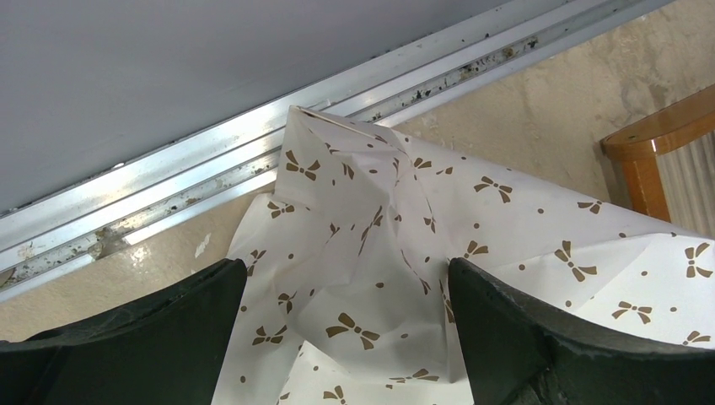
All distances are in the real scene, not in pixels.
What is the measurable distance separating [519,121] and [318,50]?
13.5 cm

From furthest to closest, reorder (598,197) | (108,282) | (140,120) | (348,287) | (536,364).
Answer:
(598,197)
(140,120)
(108,282)
(348,287)
(536,364)

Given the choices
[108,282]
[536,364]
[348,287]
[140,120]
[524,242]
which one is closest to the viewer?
[536,364]

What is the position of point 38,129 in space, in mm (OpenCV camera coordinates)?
(-182, -43, 201)

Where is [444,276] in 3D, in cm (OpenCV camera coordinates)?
(3.3, 2.8, 14.6)

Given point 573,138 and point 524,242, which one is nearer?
point 524,242

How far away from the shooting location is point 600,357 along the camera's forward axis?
56mm

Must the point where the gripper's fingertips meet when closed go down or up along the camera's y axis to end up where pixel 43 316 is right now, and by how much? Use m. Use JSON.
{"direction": "down", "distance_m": 0.033}

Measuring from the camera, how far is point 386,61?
24.4 cm

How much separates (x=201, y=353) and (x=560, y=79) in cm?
24.3

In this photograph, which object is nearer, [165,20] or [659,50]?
[165,20]

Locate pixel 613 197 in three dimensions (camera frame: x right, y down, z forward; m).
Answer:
(0.169, -0.006, 0.242)

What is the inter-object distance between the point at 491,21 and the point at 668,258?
18.0 centimetres

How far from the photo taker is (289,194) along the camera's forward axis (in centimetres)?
18.6

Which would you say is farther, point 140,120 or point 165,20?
point 140,120

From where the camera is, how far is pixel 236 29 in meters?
0.210

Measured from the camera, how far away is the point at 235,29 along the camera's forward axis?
210mm

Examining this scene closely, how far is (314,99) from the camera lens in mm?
235

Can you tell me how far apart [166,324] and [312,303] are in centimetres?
5.9

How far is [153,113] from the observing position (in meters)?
0.219

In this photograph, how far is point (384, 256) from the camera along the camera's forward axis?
13.2cm

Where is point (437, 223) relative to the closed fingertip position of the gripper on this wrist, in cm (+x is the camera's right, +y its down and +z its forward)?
(4.2, -1.6, 2.1)

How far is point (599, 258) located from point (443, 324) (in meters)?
0.087

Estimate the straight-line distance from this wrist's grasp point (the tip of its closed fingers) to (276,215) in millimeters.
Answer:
62

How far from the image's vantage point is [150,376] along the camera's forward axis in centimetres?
8.2

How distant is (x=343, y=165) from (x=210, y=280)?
6.7cm

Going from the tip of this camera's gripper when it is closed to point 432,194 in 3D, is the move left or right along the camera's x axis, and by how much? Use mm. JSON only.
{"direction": "right", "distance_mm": 42}
